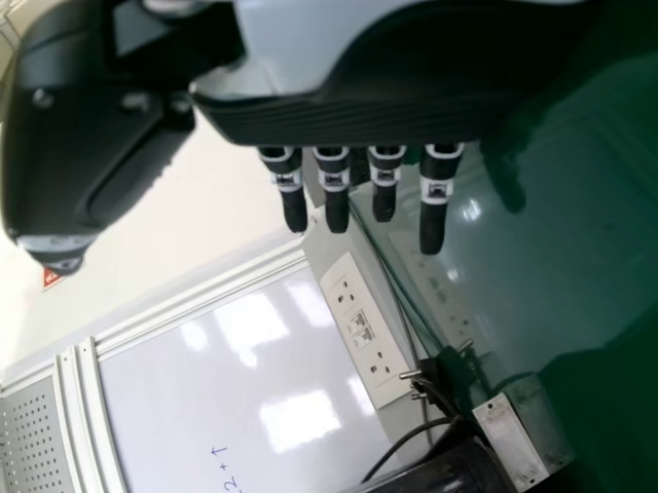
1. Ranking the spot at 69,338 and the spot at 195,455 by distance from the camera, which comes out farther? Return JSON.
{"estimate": "spot at 69,338"}
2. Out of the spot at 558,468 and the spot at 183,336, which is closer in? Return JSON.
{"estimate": "spot at 558,468"}
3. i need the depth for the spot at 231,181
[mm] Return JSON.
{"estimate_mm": 295}
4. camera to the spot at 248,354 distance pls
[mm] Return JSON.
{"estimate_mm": 239}
